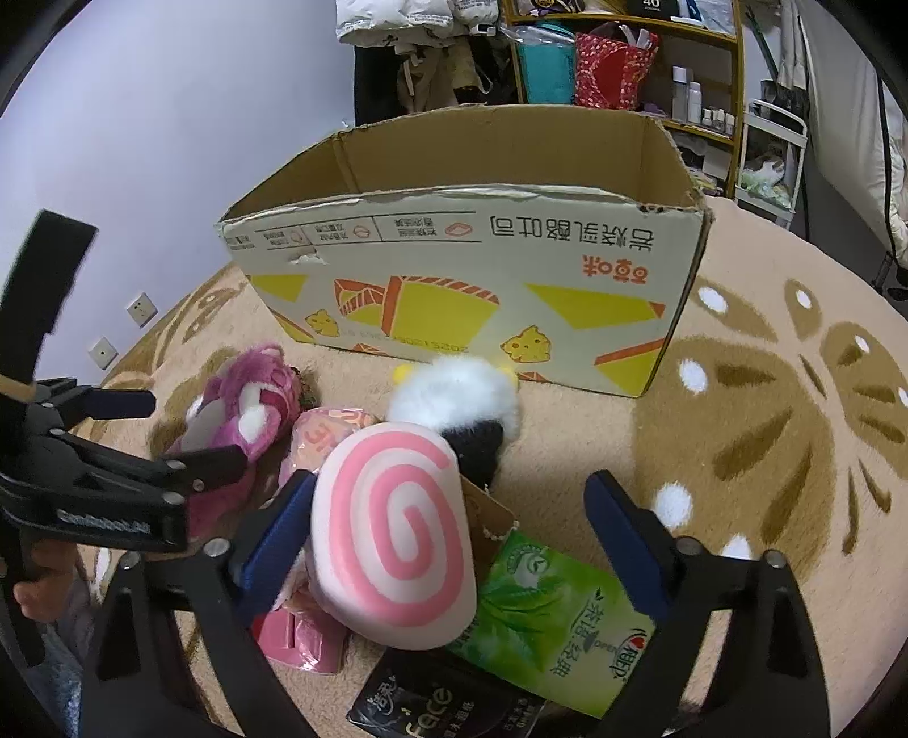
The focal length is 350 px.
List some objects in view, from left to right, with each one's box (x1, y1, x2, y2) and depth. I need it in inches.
pink plush toy: [170, 344, 301, 539]; 6.2 in
pink plastic packet: [257, 589, 348, 674]; 4.1 in
pink plastic packet: [279, 407, 376, 485]; 6.4 in
pink white swirl toy: [308, 422, 476, 650]; 3.7 in
white black plush toy: [386, 356, 520, 491]; 5.5 in
green tissue packet: [448, 531, 655, 718]; 3.6 in
brown cardboard piece: [461, 476, 516, 586]; 4.8 in

